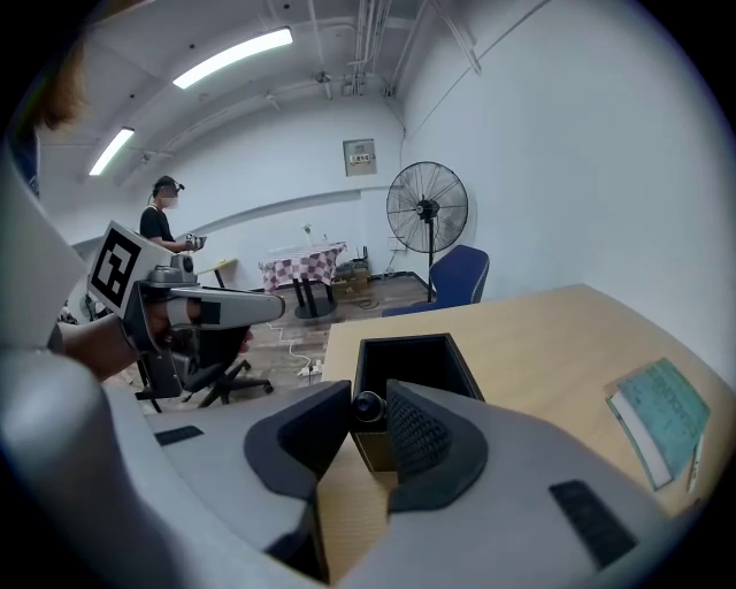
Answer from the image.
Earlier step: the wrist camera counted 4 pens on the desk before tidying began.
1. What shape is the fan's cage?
The fan's cage is round.
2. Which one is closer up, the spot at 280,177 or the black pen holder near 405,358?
black pen holder near 405,358
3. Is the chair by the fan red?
No, it's blue.
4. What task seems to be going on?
Moving a small dark object at a black box.
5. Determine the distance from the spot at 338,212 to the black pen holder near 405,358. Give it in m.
2.72
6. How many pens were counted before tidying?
There were 4 pens counted before tidying began.
